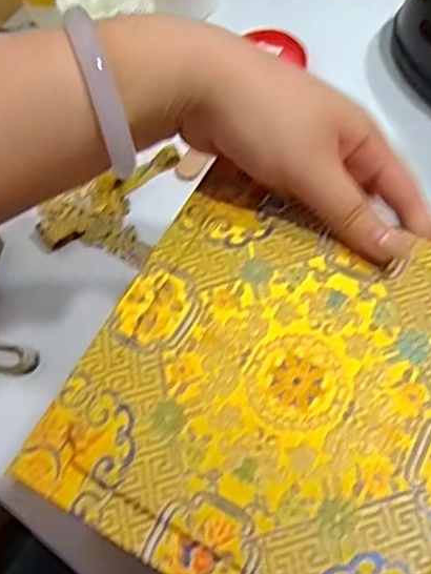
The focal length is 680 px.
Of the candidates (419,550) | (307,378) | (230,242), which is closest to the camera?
(419,550)

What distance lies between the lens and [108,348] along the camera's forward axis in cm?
31.6

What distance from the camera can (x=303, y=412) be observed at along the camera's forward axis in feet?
0.969

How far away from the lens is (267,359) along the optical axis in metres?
0.307

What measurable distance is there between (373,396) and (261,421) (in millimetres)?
49

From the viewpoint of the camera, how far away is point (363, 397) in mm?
296

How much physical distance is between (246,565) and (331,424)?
6.3 cm

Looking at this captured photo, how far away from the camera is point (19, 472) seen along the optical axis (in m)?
0.298

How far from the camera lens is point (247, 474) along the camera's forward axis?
0.288 meters

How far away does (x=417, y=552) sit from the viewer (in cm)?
27.1

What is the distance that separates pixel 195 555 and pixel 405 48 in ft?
1.421

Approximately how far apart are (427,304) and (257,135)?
0.109 meters

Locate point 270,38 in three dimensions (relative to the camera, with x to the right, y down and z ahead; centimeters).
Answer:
(4.6, -20.8, 54.9)

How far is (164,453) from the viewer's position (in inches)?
11.58

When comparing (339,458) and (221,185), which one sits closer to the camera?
(339,458)

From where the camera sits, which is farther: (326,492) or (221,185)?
(221,185)

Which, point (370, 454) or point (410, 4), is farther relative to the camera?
point (410, 4)

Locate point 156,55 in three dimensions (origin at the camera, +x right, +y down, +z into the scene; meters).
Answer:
(-0.027, -0.103, 0.294)

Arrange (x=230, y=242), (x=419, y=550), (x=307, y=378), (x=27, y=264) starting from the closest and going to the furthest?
1. (x=419, y=550)
2. (x=307, y=378)
3. (x=230, y=242)
4. (x=27, y=264)

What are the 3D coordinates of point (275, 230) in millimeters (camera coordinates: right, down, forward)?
(30, -28, 333)

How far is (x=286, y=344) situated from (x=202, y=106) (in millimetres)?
114

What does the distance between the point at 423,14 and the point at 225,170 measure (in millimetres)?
284

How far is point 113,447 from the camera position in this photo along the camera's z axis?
11.69 inches
